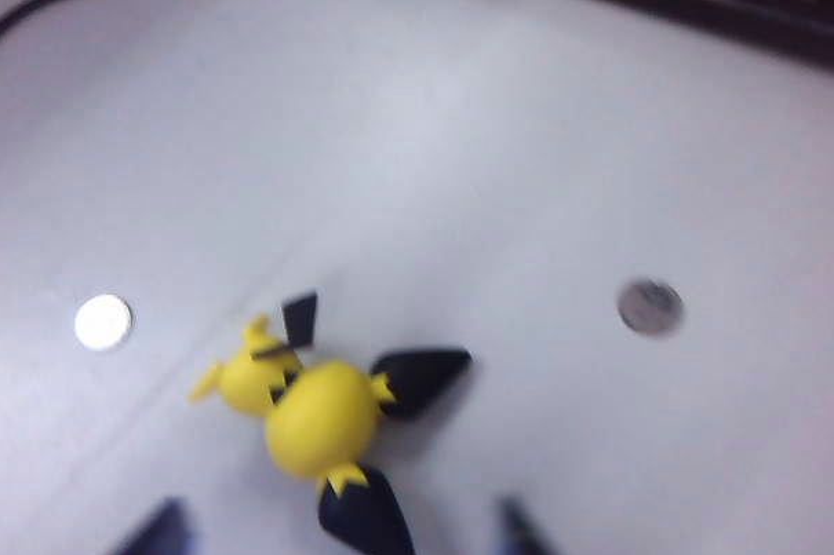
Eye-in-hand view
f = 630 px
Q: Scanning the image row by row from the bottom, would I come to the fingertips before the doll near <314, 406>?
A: Yes.
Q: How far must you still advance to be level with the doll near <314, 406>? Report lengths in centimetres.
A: Moving straight along its axis, the tool tip reaches the level of the doll near <314, 406> after 5.9 centimetres.
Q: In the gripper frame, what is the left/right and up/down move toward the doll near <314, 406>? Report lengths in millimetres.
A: In the tool frame, pointing the fingers straight at the doll near <314, 406> calls for a shift of 15 millimetres left and 38 millimetres down.
